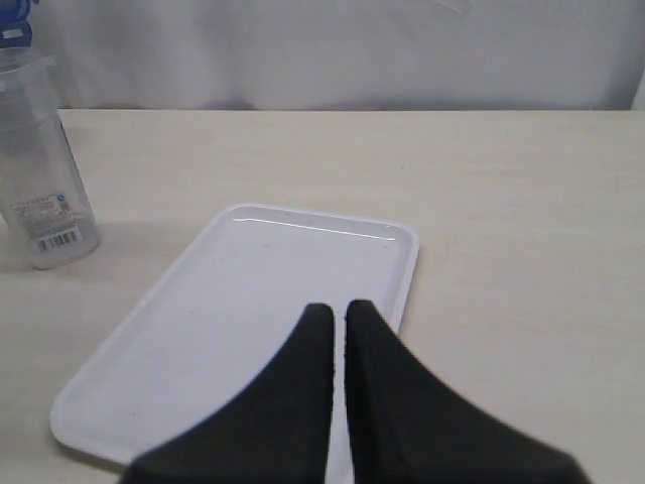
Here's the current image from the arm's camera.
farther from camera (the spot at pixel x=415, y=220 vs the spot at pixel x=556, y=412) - The spot at pixel x=415, y=220
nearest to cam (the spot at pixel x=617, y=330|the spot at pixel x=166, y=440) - The spot at pixel x=166, y=440
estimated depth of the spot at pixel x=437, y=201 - 0.505 meters
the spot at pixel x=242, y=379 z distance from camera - 0.338 meters
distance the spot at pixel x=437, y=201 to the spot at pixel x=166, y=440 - 0.331 meters
